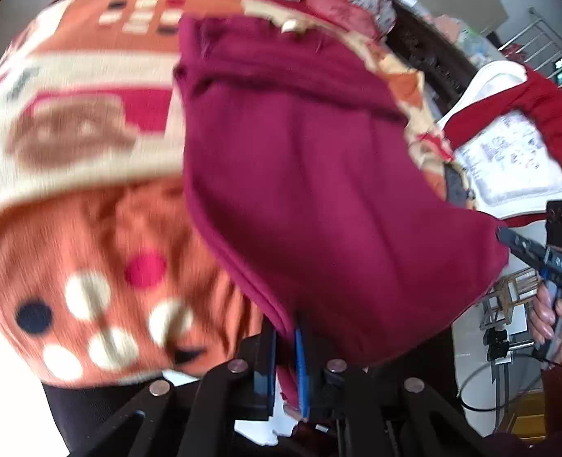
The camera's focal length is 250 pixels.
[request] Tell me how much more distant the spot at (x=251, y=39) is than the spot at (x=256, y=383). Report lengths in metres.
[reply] 0.212 m
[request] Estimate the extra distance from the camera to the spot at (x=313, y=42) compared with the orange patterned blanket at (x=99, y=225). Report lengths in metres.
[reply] 0.218 m
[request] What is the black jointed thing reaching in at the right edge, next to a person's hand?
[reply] It looks like another black robot gripper, holding the edge of the cloth.
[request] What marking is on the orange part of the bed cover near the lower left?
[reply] It has round dots in white, pink and dark colours.
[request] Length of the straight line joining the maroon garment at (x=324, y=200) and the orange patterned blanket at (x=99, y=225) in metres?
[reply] 0.188 m
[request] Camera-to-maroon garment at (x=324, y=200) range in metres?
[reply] 0.227 m
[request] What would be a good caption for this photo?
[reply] A robot's grippers handle a maroon garment laid out over a colourful bed cover.
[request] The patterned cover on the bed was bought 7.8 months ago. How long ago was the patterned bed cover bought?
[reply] It was bought 7.8 months ago.
